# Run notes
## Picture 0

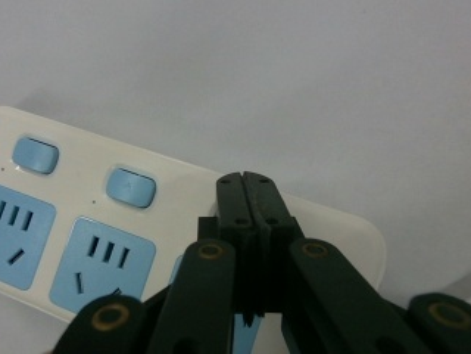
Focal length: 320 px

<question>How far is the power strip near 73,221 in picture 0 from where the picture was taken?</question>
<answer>Depth: 4.6 in.</answer>
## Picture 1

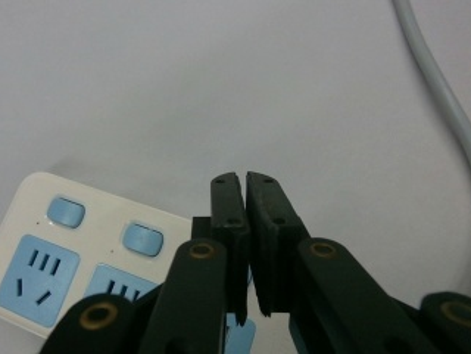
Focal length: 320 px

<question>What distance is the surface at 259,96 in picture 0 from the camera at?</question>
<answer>The surface at 259,96 in picture 0 sits about 5.9 in away.</answer>
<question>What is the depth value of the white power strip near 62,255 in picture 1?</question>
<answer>Somewhere near 5.7 in.</answer>
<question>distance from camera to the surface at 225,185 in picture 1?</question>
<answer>About 3.8 in from the camera.</answer>
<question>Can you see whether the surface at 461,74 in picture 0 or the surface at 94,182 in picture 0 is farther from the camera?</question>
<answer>The surface at 461,74 in picture 0.</answer>
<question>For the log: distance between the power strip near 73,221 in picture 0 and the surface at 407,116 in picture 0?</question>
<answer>I get 5.8 in.</answer>
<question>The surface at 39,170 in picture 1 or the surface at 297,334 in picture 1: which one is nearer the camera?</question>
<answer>Looks like the surface at 297,334 in picture 1.</answer>
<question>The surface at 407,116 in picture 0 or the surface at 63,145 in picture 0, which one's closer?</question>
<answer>the surface at 63,145 in picture 0</answer>
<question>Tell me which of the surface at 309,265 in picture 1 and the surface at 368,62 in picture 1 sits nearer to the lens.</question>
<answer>That's the surface at 309,265 in picture 1.</answer>
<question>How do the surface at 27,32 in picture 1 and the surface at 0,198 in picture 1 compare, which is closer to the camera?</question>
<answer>The surface at 0,198 in picture 1, I think.</answer>
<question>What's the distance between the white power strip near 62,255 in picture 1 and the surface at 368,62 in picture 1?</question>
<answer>Roughly 7.8 in.</answer>
